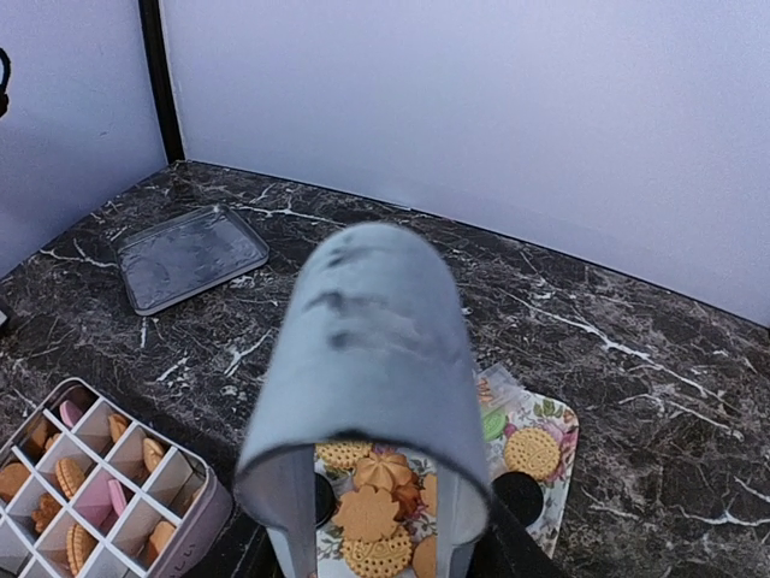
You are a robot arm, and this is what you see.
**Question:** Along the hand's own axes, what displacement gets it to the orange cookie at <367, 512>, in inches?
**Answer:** Left by 0.2 inches, down by 6.1 inches, forward by 3.9 inches

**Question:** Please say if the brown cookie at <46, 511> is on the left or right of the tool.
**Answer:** Left

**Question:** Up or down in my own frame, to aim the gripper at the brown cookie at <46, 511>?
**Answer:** Down

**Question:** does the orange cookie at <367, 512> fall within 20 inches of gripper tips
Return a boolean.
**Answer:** True

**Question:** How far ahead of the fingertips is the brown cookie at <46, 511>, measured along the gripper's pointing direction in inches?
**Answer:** 2.3 inches

